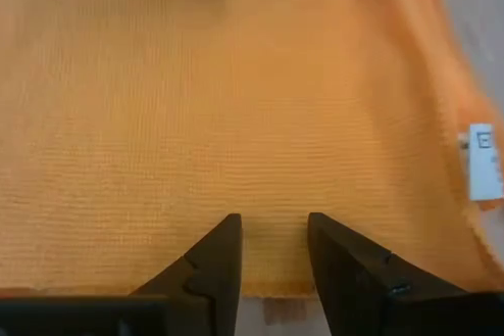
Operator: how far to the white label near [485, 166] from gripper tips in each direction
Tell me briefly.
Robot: Estimate: 3.2 in right, 0.5 in up and 0.8 in forward.
